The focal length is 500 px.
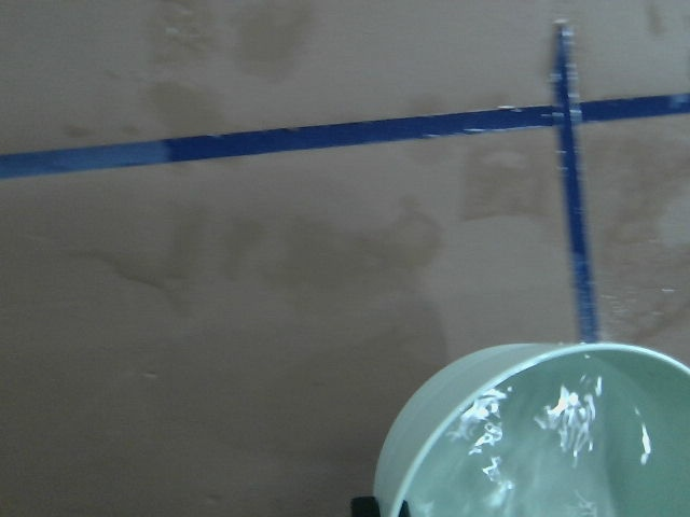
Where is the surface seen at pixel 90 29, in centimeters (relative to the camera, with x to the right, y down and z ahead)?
(-10.6, -9.6, 20.6)

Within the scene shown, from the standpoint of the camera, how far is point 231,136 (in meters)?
0.218

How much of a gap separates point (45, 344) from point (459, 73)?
21.9 cm

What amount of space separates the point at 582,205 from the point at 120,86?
219 millimetres

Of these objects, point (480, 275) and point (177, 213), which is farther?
point (480, 275)

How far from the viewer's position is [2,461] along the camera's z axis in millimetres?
215

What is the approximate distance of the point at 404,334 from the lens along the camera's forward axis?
23.7 centimetres

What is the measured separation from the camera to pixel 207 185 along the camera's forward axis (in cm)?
21.9

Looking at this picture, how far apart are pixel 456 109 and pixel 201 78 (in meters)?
0.115

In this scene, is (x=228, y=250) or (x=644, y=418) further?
(x=228, y=250)

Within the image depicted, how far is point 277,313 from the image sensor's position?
22.8 centimetres

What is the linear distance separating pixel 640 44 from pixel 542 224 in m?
0.101

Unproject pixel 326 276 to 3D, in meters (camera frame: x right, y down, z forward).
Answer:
(-0.009, 0.007, 0.230)

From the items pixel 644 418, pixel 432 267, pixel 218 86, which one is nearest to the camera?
pixel 644 418

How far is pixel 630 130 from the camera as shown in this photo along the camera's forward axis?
24.7 centimetres

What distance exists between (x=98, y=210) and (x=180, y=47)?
7.7 cm

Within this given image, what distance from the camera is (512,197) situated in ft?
0.789

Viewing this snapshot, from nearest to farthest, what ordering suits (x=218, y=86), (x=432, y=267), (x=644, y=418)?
1. (x=644, y=418)
2. (x=218, y=86)
3. (x=432, y=267)

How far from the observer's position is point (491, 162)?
23.7 centimetres

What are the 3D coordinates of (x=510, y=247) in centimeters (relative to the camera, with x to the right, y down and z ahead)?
(8.0, -0.7, 24.2)

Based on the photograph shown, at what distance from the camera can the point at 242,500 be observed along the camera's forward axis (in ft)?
0.753

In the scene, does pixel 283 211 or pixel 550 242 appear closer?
pixel 283 211

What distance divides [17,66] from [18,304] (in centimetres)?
9.8
